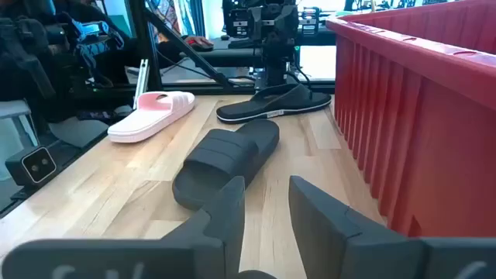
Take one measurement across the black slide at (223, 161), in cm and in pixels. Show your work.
Physical size ≈ 9.5 cm
Edge pixels: (199, 143), (250, 180)
Size in pixels = √((250 − 199)² + (180 − 143)²) = 63 px
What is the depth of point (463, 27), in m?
0.45
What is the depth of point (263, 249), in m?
0.27
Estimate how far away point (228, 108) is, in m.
0.59
